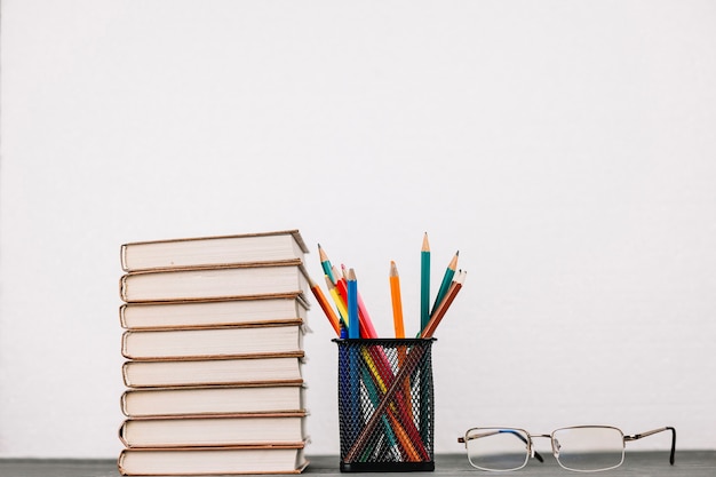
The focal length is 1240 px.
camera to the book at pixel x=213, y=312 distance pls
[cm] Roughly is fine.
93 cm.
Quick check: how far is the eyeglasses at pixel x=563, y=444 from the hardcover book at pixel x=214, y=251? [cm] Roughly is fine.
31 cm.
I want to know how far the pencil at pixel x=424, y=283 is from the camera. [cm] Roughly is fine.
94 cm.
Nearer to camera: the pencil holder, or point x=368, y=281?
The pencil holder.
